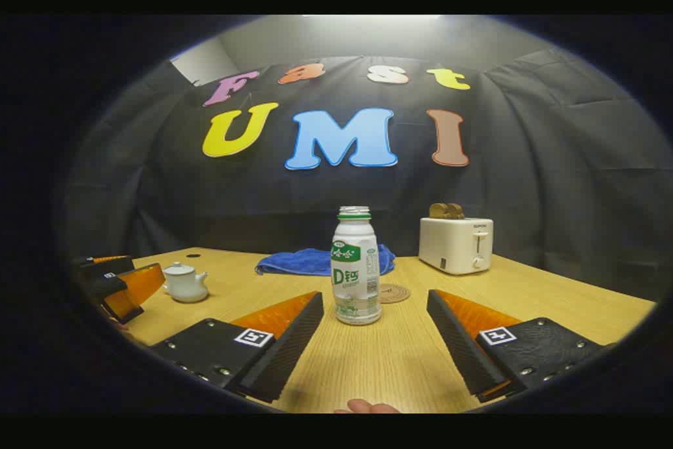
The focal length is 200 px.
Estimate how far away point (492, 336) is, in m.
0.062
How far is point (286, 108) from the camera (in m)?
0.558
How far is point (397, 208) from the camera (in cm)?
63.0
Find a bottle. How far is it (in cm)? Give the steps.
Location: (354, 252)
Edge pixels: (331, 266), (379, 264)
Size in pixels = √((379 − 331)² + (266 − 264)²) = 48 px
Real size ≈ 6.0 cm
Depth = focal length × real size / size in pixels = 200 × 6.0 / 48 = 25.0 cm
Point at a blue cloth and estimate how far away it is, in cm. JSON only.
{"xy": [307, 262], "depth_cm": 50.0}
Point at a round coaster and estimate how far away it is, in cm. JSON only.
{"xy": [395, 293], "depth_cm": 35.0}
